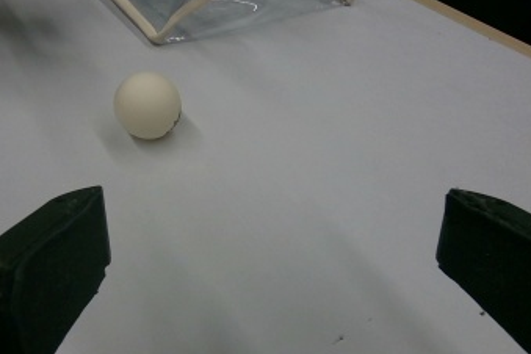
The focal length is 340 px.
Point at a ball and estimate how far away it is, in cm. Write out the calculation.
Location: (148, 105)
Edges: (147, 72), (147, 140)
Size in pixels = 140 − 72 = 68 px
Physical size ≈ 3.9 cm
Depth = focal length × physical size / size in pixels = 340 × 3.9 / 68 = 19.5 cm
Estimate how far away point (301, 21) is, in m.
0.352
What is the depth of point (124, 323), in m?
0.146
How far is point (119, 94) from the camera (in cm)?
19.7
